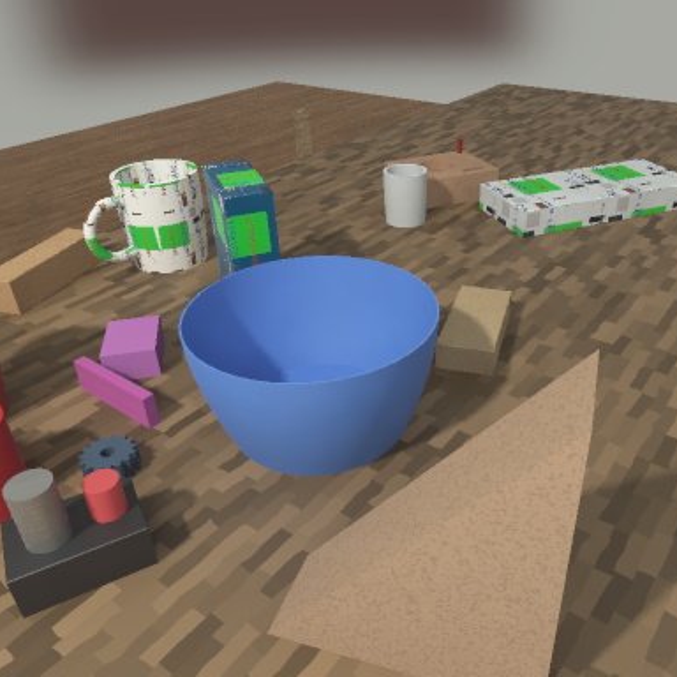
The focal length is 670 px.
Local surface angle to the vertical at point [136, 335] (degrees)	90°
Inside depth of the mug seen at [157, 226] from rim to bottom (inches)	3.3 inches
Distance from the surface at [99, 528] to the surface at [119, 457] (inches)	2.7 inches
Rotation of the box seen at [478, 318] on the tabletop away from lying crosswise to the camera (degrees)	70°
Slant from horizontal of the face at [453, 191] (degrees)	90°
